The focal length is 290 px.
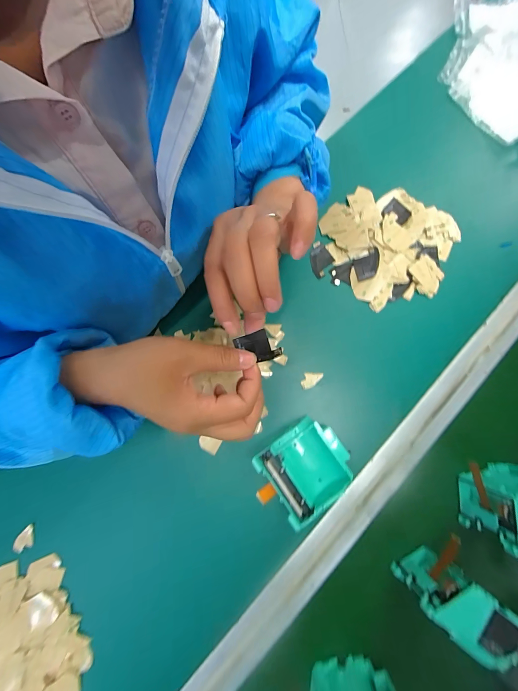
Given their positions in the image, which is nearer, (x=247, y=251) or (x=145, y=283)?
(x=247, y=251)

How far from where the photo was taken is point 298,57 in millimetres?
280

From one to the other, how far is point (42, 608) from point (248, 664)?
0.200 meters

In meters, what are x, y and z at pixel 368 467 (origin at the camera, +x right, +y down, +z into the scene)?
(0.116, 0.129, 0.308)

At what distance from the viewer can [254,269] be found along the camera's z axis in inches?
7.33

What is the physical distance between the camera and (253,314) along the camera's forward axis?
0.687ft

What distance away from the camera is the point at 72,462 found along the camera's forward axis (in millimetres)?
334

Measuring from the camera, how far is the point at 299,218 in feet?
0.591

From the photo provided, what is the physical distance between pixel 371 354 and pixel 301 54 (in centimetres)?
35.7

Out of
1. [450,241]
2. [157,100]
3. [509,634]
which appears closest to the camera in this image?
[157,100]

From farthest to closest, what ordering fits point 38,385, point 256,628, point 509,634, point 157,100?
point 256,628, point 509,634, point 38,385, point 157,100

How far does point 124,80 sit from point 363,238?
274mm

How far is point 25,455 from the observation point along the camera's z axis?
23.3 centimetres

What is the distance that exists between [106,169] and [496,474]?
1.424 ft

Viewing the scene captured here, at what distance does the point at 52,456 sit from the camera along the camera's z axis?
0.799 ft

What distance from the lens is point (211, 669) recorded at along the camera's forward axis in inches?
10.57

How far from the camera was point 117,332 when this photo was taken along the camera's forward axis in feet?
0.865

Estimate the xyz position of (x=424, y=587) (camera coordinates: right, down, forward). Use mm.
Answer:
(141, 206, 248)

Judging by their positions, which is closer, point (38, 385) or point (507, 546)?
point (38, 385)

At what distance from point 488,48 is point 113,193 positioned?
1.783 feet

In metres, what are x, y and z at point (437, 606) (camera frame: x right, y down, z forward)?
(0.137, 0.200, 0.224)

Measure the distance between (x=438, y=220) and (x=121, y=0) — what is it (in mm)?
365
